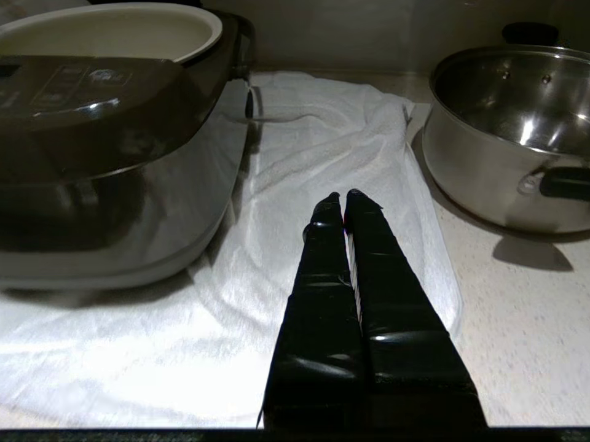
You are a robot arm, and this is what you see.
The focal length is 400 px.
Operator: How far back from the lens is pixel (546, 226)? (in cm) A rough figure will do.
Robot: 37 centimeters
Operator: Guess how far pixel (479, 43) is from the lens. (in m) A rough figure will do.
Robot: 0.56 meters
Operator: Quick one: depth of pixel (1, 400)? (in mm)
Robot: 309 millimeters
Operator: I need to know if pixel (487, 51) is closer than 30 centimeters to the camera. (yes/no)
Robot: no
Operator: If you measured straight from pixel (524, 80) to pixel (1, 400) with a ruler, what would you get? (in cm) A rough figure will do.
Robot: 61 centimeters
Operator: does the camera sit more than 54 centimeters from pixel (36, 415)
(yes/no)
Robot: no
